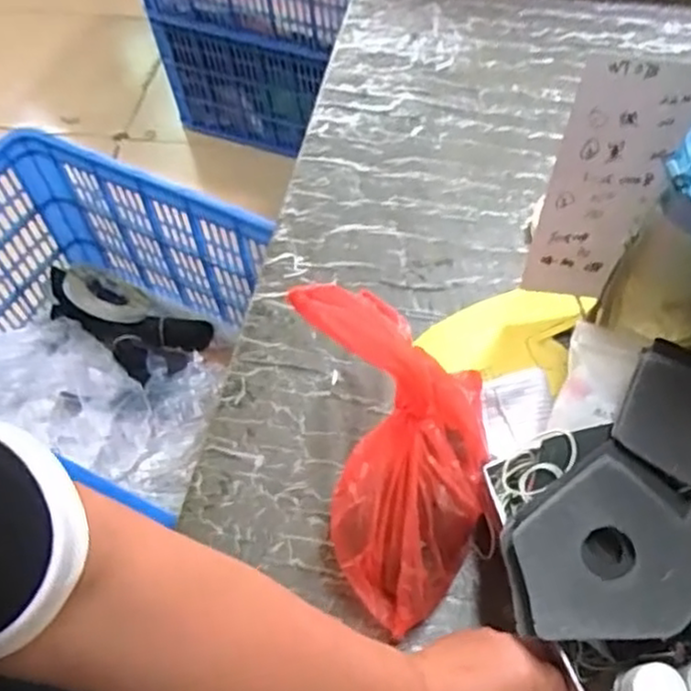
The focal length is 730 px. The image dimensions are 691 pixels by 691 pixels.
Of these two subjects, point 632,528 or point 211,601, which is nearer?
point 211,601

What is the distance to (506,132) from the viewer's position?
79.4 centimetres

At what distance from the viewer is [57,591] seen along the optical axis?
31.1 cm

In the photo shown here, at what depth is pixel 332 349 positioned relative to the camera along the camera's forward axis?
645 mm

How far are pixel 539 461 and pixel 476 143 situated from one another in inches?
16.45

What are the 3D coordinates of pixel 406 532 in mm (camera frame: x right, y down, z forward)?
(43, 130, 484)

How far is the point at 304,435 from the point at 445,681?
0.25 metres

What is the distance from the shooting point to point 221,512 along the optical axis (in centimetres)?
56.1

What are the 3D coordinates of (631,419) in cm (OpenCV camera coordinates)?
(19.1, 5.2, 46.8)

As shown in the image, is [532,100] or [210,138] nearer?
[532,100]

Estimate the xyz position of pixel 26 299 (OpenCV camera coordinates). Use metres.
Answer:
(-0.498, -0.060, 1.215)

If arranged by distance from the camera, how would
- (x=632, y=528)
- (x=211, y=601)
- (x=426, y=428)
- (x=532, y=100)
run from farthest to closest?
(x=532, y=100)
(x=426, y=428)
(x=632, y=528)
(x=211, y=601)

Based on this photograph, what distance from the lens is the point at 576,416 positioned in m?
0.50

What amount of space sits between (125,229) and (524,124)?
2.126ft

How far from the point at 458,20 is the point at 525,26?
0.261 feet

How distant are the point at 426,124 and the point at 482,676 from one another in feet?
1.91

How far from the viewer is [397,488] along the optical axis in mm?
486

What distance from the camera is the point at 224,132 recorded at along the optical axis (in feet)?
6.45

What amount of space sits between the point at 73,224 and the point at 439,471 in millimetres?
925

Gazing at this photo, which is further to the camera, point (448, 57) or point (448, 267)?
point (448, 57)

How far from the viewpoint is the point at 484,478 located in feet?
1.66

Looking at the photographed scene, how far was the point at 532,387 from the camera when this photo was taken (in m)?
0.58

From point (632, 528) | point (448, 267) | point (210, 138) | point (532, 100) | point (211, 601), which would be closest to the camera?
point (211, 601)
